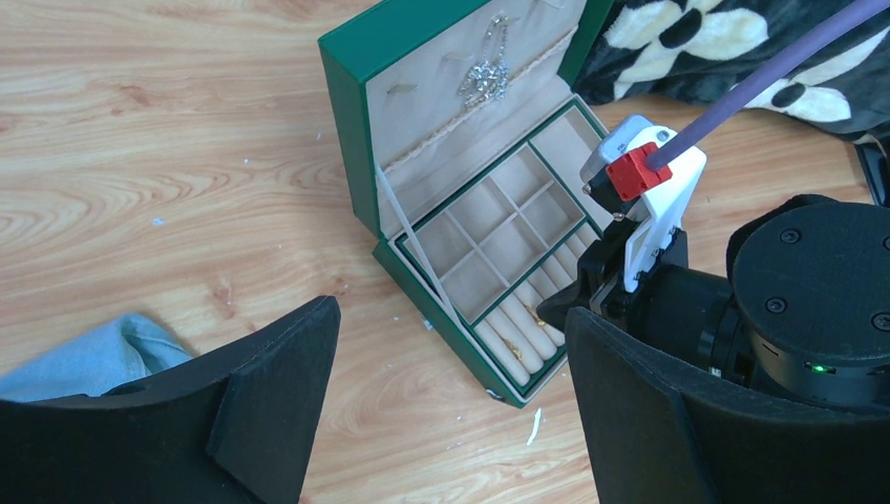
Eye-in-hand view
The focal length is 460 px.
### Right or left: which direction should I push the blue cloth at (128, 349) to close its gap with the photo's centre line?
right

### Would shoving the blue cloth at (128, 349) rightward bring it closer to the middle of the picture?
yes

